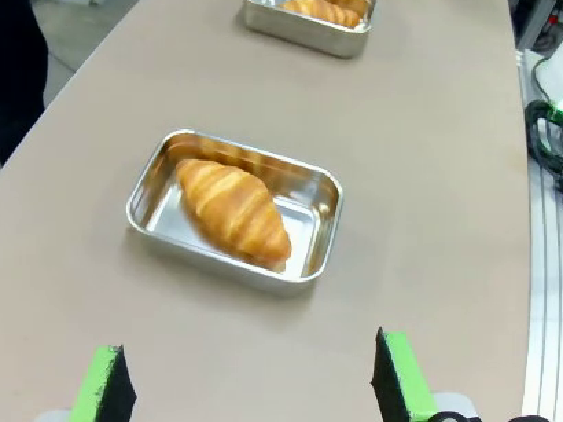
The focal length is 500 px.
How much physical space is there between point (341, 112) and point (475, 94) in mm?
230

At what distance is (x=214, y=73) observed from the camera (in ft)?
2.026

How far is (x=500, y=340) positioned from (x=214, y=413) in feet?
0.977

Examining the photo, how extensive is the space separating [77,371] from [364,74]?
516 millimetres

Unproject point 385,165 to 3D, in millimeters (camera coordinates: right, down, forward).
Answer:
(123, -53, 578)

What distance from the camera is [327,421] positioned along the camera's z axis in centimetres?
40.6

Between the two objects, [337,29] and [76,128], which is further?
[337,29]

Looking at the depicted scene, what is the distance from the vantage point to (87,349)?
40.3 cm

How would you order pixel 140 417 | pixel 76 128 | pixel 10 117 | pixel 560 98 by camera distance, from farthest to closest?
pixel 10 117 > pixel 560 98 > pixel 76 128 > pixel 140 417

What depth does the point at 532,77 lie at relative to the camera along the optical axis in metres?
0.954

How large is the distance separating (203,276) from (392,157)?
0.272 m

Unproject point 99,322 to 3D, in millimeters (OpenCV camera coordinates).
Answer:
(-162, 101, 419)

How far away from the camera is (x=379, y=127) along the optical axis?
613 millimetres

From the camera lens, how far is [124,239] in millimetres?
469

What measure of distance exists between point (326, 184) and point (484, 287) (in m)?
0.207

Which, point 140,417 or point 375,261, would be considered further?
point 375,261

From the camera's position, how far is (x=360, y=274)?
49.2cm

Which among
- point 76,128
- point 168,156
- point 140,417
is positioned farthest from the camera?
point 76,128

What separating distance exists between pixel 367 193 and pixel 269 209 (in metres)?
0.132

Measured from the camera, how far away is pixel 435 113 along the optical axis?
2.121 feet

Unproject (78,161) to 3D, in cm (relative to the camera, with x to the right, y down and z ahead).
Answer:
(-22.0, -5.4, 51.1)

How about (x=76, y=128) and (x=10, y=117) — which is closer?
(x=76, y=128)

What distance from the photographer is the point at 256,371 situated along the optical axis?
42.1 cm
